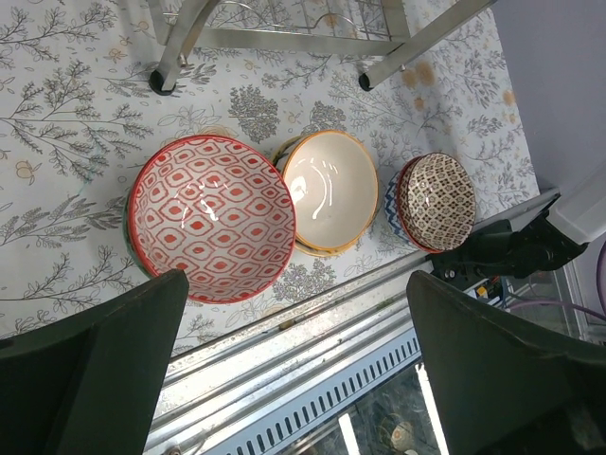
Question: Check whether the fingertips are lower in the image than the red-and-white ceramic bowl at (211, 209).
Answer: Yes

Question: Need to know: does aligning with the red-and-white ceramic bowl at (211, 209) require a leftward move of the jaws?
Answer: Yes

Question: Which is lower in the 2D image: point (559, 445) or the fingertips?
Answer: Point (559, 445)

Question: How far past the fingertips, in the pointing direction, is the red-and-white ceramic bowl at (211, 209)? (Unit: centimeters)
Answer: Roughly 12.6 cm

